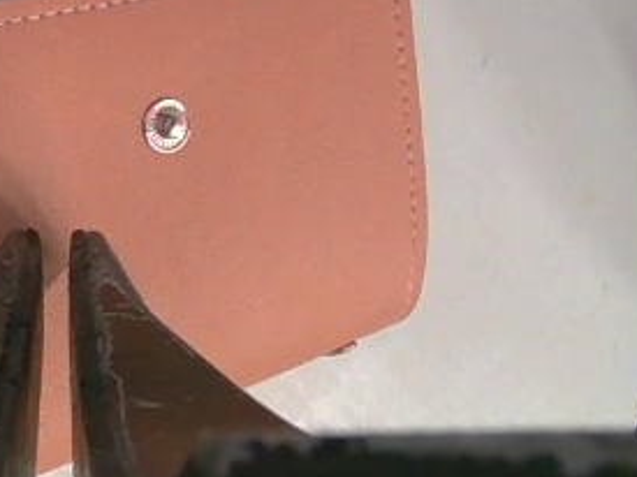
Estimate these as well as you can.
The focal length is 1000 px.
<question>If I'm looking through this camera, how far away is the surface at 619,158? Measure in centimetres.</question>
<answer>28.8 centimetres from the camera.</answer>
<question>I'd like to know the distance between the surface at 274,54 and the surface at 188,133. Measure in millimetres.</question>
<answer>Best guess: 21 millimetres.</answer>
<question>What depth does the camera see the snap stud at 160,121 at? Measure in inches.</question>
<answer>About 6.2 inches from the camera.</answer>
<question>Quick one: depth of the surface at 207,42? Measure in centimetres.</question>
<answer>Looks like 16.1 centimetres.</answer>
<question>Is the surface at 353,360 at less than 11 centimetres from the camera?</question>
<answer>nope</answer>
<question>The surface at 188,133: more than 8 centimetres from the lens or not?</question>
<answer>yep</answer>
